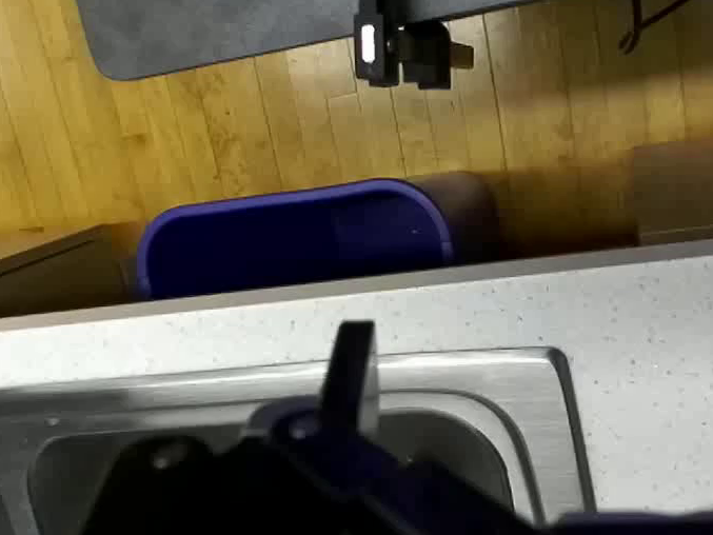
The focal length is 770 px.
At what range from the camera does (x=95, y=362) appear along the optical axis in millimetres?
509

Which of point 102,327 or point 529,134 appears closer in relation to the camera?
point 102,327

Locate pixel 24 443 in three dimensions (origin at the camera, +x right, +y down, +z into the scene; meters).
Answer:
(-0.221, 0.119, 0.545)

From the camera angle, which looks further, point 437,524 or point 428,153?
point 428,153

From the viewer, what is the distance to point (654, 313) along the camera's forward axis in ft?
1.314

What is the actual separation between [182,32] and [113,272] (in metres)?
1.080

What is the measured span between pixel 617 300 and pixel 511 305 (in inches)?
2.28

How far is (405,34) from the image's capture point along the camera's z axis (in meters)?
0.553

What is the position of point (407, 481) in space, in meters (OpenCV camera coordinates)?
(0.006, 0.026, 0.095)

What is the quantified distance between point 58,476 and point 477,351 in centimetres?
32.6

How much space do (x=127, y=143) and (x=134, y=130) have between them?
31 mm

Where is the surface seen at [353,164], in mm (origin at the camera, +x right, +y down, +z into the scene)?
(-3, -184, 1392)

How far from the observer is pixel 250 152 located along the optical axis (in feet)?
4.756

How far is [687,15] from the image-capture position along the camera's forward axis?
1169 millimetres

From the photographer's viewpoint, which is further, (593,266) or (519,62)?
(519,62)

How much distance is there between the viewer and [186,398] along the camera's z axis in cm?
49.2

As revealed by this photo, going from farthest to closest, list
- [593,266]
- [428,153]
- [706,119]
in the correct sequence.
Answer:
[428,153] → [706,119] → [593,266]

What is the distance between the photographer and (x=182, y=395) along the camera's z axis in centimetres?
49.2

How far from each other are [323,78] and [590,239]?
0.544 m

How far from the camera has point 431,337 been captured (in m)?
0.442

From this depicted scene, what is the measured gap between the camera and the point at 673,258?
39.4 centimetres

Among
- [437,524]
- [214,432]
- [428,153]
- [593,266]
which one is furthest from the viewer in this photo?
[428,153]
